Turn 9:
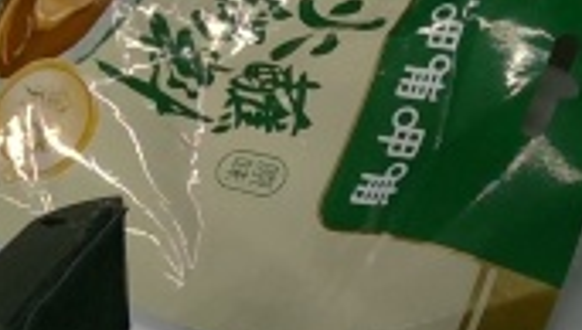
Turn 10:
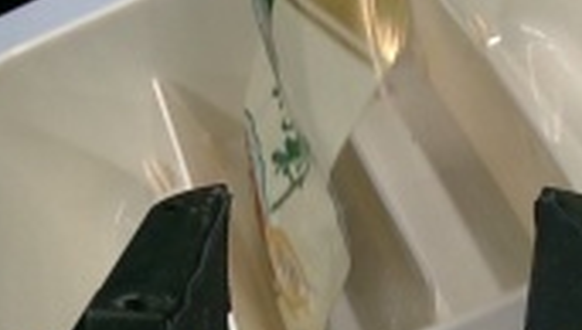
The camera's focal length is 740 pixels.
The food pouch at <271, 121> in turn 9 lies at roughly 15.9 cm from the camera.
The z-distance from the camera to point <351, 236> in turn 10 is 28.9 cm.
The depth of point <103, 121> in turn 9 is 16.8 cm.
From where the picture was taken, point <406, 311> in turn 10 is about 26.6 cm away.
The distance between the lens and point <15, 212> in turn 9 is 16.5 cm.
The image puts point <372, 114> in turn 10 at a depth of 32.0 cm.
